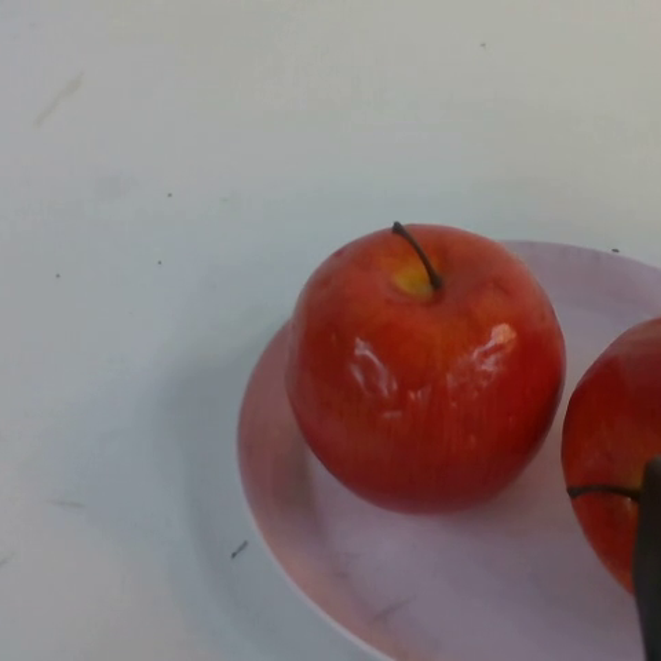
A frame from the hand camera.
Looking at this photo, what's the depth of the apple at (423, 364)?
(A) 20.6 cm
(B) 11.1 cm
(C) 38.2 cm
A
Compute the norm of the vector from the pink plate at (437, 580) to the apple at (423, 364).
(A) 6.7 cm
(B) 3.9 cm
(C) 11.3 cm
A
I'm wondering whether the apple at (423, 364) is less wide than 4 cm.
(A) No
(B) Yes
A
